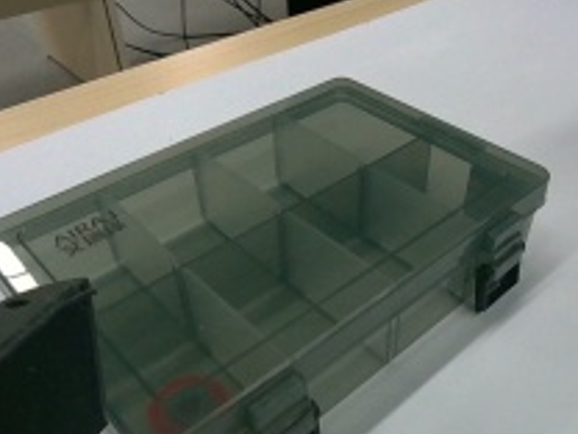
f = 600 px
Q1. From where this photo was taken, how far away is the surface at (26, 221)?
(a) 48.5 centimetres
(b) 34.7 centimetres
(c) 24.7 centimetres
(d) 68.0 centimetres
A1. c

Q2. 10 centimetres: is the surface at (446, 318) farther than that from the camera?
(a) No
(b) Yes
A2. b

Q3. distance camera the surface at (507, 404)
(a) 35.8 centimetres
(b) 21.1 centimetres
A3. b

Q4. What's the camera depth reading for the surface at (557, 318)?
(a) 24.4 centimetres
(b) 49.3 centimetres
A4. a

